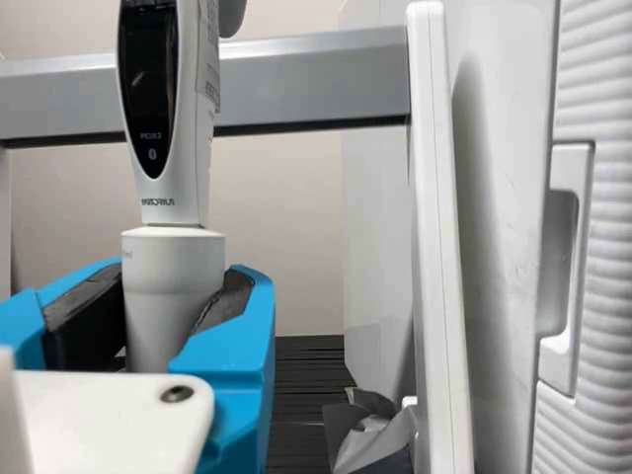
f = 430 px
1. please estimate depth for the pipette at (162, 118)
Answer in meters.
0.110 m.
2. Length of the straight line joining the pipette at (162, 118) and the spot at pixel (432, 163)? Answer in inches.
5.8 in.
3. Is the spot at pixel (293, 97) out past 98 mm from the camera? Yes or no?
Yes.
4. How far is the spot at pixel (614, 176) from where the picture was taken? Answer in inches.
6.5 in.
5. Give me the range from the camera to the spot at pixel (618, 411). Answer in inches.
7.0 in.
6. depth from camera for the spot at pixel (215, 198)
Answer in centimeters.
93.6 cm.
